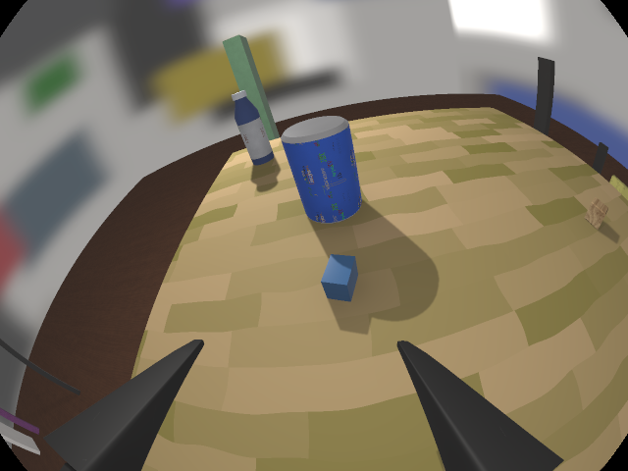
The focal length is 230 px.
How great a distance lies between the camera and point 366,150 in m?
0.40

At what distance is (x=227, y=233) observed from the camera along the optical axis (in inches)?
12.36

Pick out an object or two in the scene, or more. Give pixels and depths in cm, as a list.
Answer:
- bottle (251, 130): 41.7 cm
- can (324, 168): 21.9 cm
- block (340, 278): 18.1 cm

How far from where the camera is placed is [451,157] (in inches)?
12.70

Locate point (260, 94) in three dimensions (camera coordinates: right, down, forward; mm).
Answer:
(-506, -1333, 1868)

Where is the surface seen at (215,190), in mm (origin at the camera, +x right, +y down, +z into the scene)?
(-201, -91, 436)

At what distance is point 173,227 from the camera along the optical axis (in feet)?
6.85

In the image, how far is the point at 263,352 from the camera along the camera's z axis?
0.17 metres

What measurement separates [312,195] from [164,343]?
234 millimetres

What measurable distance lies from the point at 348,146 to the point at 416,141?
25.0cm

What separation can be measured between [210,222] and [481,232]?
37.8cm

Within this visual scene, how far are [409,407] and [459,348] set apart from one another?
0.188 ft

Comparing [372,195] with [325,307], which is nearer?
[325,307]

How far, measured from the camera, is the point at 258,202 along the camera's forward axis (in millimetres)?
352

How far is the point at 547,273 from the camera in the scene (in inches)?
5.60

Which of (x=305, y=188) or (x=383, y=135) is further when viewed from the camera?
(x=383, y=135)

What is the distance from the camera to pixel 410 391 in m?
0.12

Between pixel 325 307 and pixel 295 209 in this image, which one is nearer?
pixel 325 307
